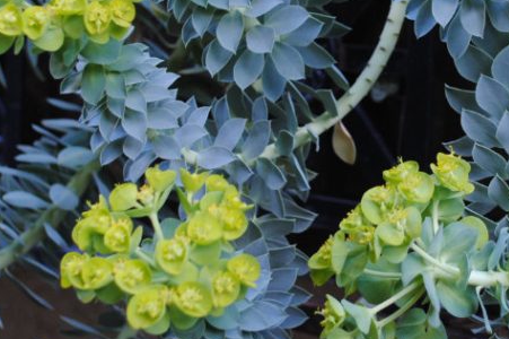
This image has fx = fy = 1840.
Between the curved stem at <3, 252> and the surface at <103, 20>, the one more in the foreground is the surface at <103, 20>.
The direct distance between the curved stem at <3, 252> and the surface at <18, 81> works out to 0.195m.
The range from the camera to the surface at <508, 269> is 0.582m.
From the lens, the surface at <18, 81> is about 0.912m away.
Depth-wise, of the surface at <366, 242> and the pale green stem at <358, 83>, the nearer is the surface at <366, 242>.
